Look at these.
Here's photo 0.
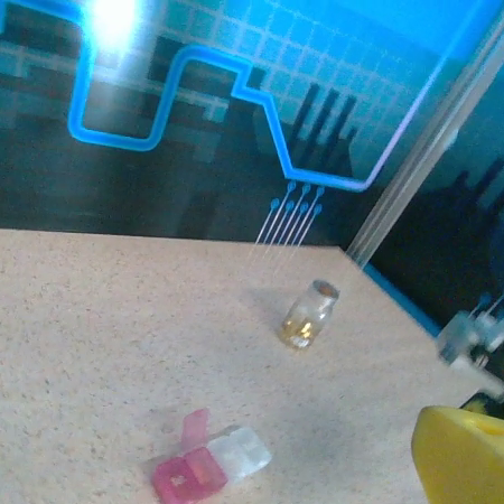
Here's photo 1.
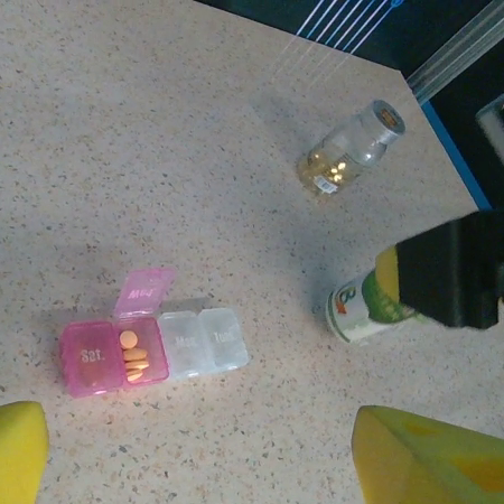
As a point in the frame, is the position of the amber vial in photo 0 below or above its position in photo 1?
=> Below
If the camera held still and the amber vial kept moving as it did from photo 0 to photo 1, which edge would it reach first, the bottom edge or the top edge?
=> The top edge
